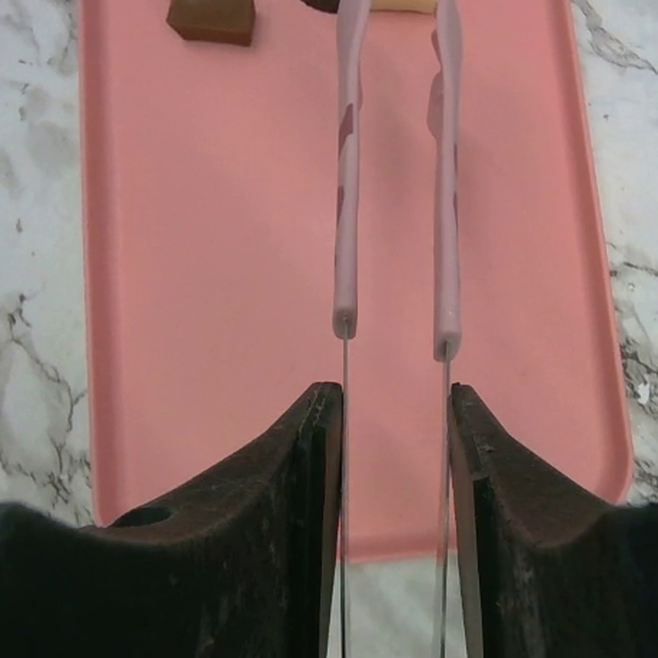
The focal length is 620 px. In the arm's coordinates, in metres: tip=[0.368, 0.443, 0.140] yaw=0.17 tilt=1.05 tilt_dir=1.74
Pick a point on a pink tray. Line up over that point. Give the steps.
Pink tray: pixel (210, 120)
Spot straight below the gripper: (410, 410)
Gap right in the picture ≈ -0.090 m
Gap up in the picture ≈ 0.132 m
Picture right, in the arm's axes = (cos(yaw), sin(yaw)) = (cos(0.17), sin(0.17)) = (0.986, 0.169)
Picture up, in the arm's axes = (-sin(yaw), cos(yaw)) = (-0.169, 0.986)
Move = gap right × picture right + gap up × picture up = -0.090 × (0.986, 0.169) + 0.132 × (-0.169, 0.986) = (-0.111, 0.115) m
New position = tip + move = (0.368, 0.443) + (-0.111, 0.115) = (0.257, 0.558) m
Distance to move = √((-0.111)² + 0.115²) = 0.160 m
Already lined up (within 0.02 m)? 0.160 ≥ 0.02, so no
